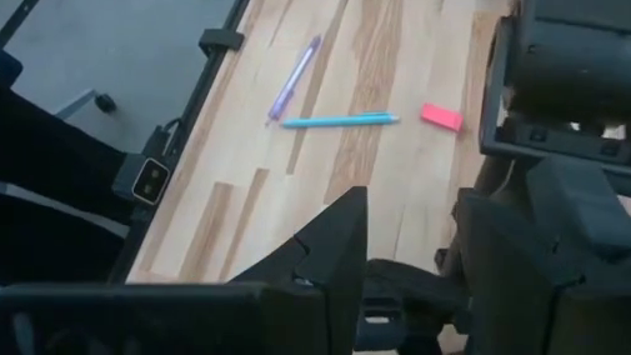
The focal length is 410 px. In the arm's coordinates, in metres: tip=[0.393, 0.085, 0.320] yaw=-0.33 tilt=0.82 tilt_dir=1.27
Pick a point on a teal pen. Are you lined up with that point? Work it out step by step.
Teal pen: at (377, 118)
Going straight down, the gripper lands at: (396, 300)
Error right in the image ≈ -0.018 m
Error up in the image ≈ 0.205 m
Image right, in the arm's axes = (cos(yaw), sin(yaw)) = (cos(-0.33), sin(-0.33)) = (0.946, -0.324)
Image up, in the arm's axes = (-sin(yaw), cos(yaw)) = (0.324, 0.946)
Move = error right × image right + error up × image up = -0.018 × (0.946, -0.324) + 0.205 × (0.324, 0.946) = (0.049, 0.200) m
Target = tip + move = (0.393, 0.085) + (0.049, 0.200) = (0.442, 0.285) m
Distance to move = √(0.049² + 0.200²) = 0.206 m
Lined up (within 0.02 m)? 0.206 ≥ 0.02, so no
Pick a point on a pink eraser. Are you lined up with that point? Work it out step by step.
Pink eraser: at (436, 115)
Going straight down, the gripper lands at: (396, 300)
Error right in the image ≈ 0.054 m
Error up in the image ≈ 0.207 m
Image right, in the arm's axes = (cos(yaw), sin(yaw)) = (cos(-0.33), sin(-0.33)) = (0.946, -0.324)
Image up, in the arm's axes = (-sin(yaw), cos(yaw)) = (0.324, 0.946)
Move = error right × image right + error up × image up = 0.054 × (0.946, -0.324) + 0.207 × (0.324, 0.946) = (0.118, 0.178) m
Target = tip + move = (0.393, 0.085) + (0.118, 0.178) = (0.511, 0.263) m
Distance to move = √(0.118² + 0.178²) = 0.214 m
Lined up (within 0.02 m)? 0.214 ≥ 0.02, so no
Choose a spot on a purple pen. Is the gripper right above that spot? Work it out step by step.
Purple pen: at (286, 93)
Going straight down, the gripper lands at: (396, 300)
Error right in the image ≈ -0.134 m
Error up in the image ≈ 0.245 m
Image right, in the arm's axes = (cos(yaw), sin(yaw)) = (cos(-0.33), sin(-0.33)) = (0.946, -0.324)
Image up, in the arm's axes = (-sin(yaw), cos(yaw)) = (0.324, 0.946)
Move = error right × image right + error up × image up = -0.134 × (0.946, -0.324) + 0.245 × (0.324, 0.946) = (-0.047, 0.275) m
Target = tip + move = (0.393, 0.085) + (-0.047, 0.275) = (0.346, 0.360) m
Distance to move = √((-0.047)² + 0.275²) = 0.279 m
Lined up (within 0.02 m)? 0.279 ≥ 0.02, so no
